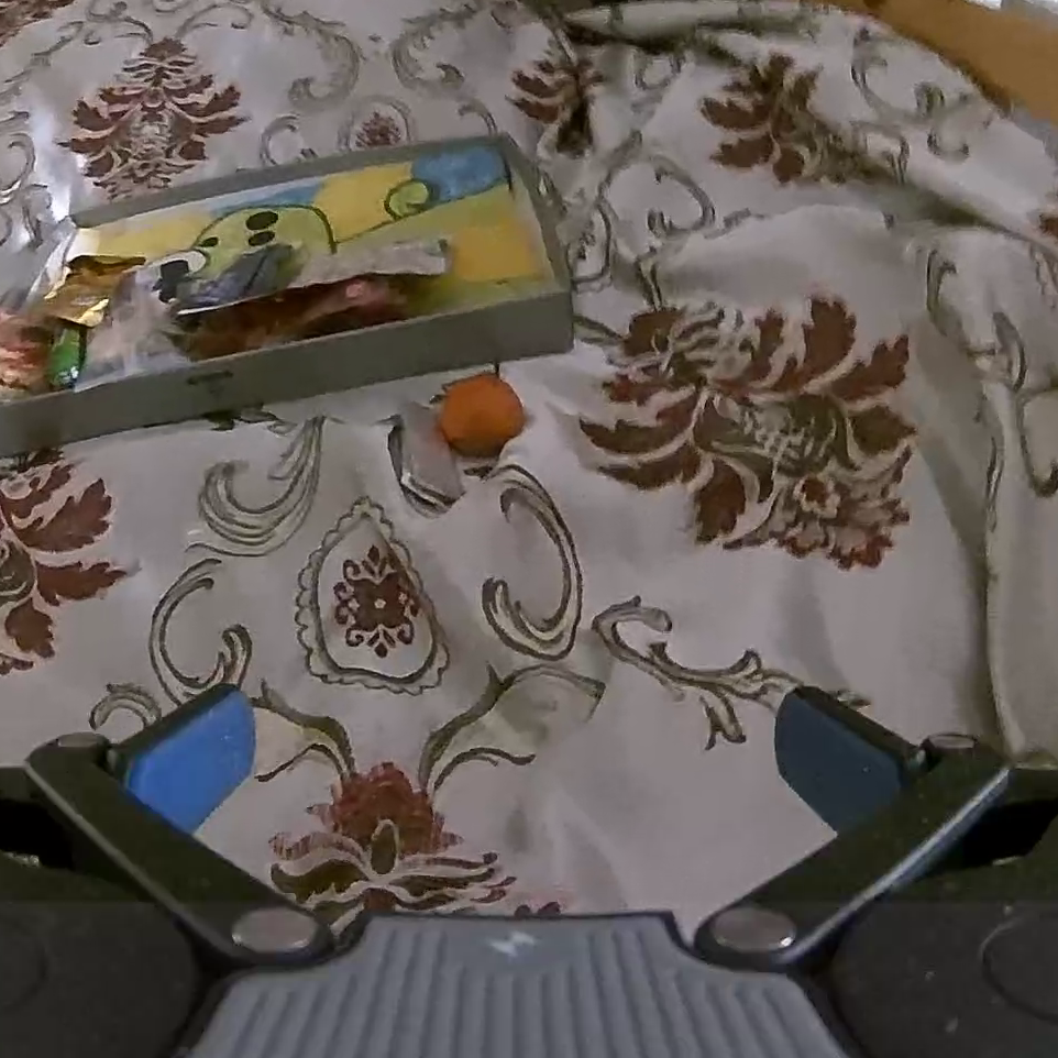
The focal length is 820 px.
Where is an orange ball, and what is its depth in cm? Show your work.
Position in the image: (483, 414)
Edges: (449, 443), (509, 387)
Apparent size = sqrt((509 - 449)**2 + (443 - 387)**2) = 82 px
True size ~ 3.5 cm
Depth = focal length * true size / apparent size = 820 * 3.5 / 82 = 35.0 cm
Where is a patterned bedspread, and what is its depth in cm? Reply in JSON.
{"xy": [929, 419], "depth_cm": 30.0}
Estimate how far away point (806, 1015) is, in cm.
4.5
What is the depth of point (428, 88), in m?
0.618
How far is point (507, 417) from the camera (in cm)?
34.2
